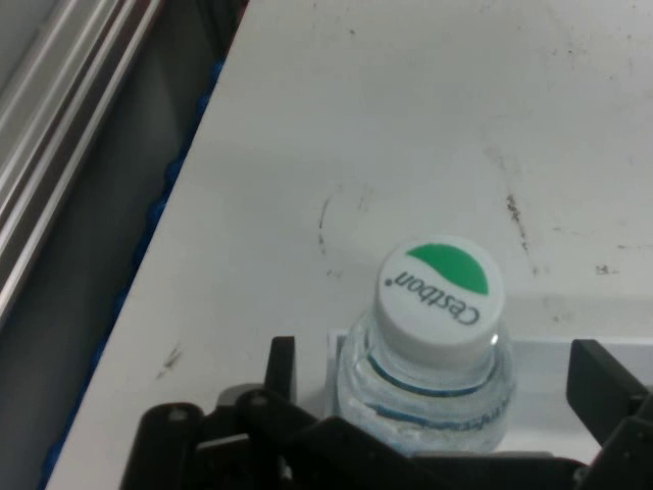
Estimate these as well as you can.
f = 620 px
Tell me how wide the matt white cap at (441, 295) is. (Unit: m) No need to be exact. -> 0.03 m
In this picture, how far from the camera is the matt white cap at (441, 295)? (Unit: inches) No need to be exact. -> 6 in
